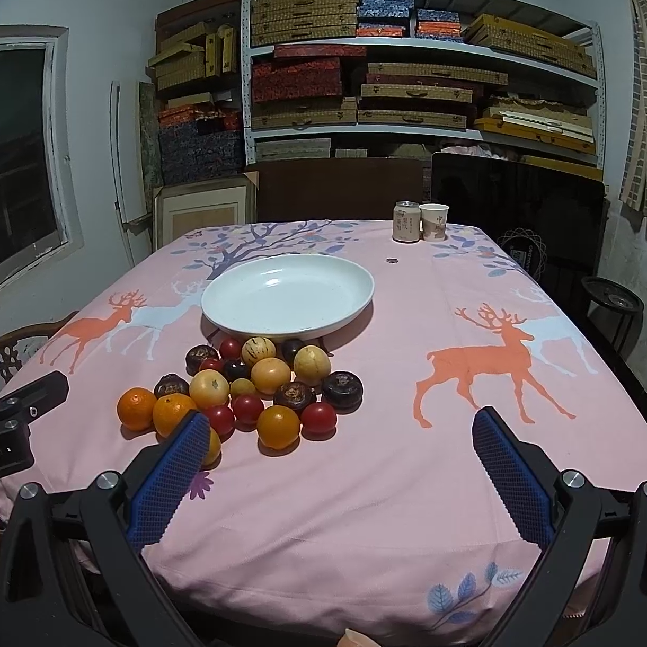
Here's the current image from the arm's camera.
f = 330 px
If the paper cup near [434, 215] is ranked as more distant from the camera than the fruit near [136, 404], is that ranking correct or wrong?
correct

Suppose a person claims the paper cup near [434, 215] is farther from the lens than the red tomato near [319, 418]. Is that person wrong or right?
right

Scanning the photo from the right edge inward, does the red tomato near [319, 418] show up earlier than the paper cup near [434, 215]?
no

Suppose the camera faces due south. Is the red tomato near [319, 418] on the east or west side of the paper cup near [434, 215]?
east

